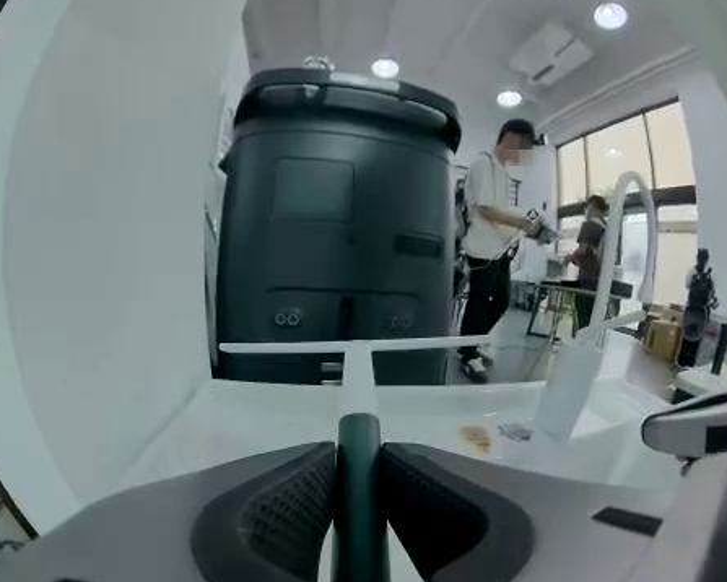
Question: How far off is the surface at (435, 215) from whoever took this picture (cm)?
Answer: Around 51.4 cm

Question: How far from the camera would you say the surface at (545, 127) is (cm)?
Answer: Around 444.5 cm

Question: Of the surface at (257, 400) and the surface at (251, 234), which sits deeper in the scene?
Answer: The surface at (251, 234)

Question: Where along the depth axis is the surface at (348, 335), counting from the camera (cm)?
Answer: Around 48.6 cm

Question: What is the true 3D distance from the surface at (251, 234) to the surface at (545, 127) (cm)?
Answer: Around 697.0 cm

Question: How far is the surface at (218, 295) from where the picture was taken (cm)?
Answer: Around 46.8 cm

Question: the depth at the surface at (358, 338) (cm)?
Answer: Around 48.9 cm

